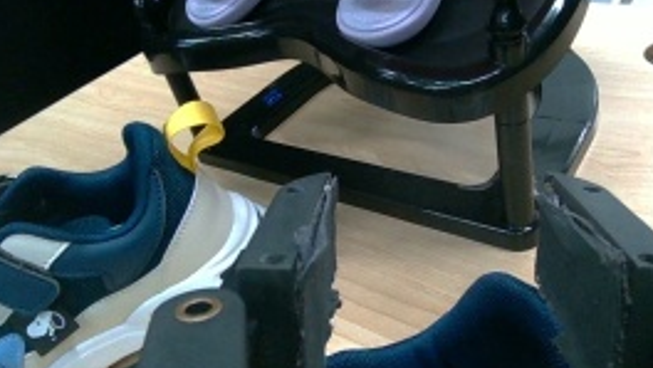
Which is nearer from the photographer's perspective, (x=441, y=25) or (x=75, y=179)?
(x=441, y=25)

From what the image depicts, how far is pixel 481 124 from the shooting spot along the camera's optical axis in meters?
0.365

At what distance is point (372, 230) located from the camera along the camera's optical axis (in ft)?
1.032

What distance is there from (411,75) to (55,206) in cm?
18.7

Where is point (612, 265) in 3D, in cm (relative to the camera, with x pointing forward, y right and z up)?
(7.2, 4.1, -1.2)

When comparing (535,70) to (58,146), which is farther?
(58,146)

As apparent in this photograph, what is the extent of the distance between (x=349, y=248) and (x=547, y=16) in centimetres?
16.3

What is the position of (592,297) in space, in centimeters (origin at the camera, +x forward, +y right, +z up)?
(7.8, 4.1, -1.8)

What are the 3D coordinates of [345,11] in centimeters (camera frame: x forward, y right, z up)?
(26.6, 1.0, 8.6)

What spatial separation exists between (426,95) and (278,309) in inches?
6.59

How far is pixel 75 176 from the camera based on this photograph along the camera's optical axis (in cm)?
28.6

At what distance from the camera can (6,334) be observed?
0.244 metres

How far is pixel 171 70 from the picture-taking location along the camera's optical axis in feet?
1.095

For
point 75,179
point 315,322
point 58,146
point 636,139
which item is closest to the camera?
point 315,322

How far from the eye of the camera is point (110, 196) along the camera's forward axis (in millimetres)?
287

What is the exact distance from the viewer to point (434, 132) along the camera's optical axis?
375 millimetres

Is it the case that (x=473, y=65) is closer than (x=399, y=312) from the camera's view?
Yes

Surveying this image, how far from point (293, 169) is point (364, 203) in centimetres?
6.3

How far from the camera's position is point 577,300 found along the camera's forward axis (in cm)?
8.4

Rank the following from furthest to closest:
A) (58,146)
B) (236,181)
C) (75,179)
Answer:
(58,146)
(236,181)
(75,179)

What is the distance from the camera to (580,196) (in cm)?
8.9

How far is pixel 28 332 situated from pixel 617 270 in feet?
0.808
